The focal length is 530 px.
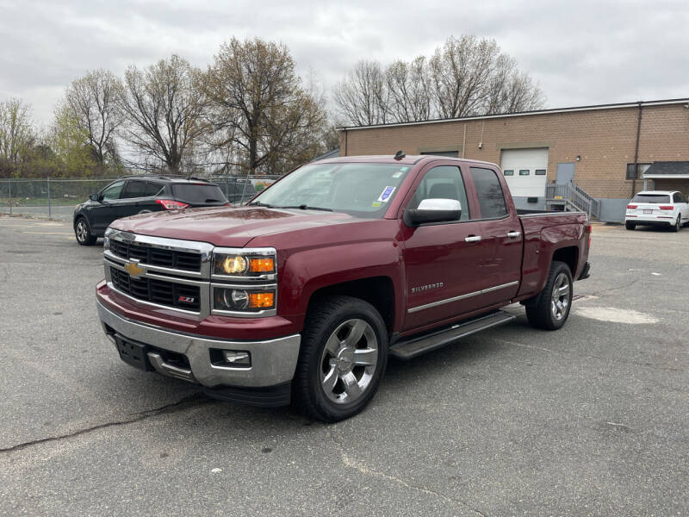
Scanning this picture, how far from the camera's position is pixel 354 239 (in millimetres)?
3570

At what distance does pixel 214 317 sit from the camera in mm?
3117

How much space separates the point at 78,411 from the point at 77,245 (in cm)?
1075

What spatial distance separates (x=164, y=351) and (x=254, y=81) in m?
40.8

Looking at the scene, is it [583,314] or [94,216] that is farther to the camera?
[94,216]

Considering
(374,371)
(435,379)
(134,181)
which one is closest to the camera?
(374,371)

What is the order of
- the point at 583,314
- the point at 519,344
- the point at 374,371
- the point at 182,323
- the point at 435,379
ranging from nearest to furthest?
1. the point at 182,323
2. the point at 374,371
3. the point at 435,379
4. the point at 519,344
5. the point at 583,314

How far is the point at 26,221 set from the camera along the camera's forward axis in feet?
74.9

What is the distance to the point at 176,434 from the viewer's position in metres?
3.35

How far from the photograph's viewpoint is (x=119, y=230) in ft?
12.2

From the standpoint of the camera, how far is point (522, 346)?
5.46m

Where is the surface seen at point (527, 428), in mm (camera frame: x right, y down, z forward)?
(1215, 1129, 3529)

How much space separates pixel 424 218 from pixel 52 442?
280cm

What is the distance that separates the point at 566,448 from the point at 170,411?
260 centimetres

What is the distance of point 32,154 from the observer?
4672 centimetres

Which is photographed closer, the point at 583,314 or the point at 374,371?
the point at 374,371

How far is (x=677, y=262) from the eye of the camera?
12172 millimetres

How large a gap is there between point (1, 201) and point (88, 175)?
20378 millimetres

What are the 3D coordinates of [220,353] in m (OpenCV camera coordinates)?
(-0.73, 0.56, 3.11)

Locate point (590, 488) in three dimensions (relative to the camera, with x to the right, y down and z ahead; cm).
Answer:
(131, 122, 284)

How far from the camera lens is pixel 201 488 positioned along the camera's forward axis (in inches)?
109

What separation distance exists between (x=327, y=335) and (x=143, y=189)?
383 inches

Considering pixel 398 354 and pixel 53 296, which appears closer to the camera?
pixel 398 354
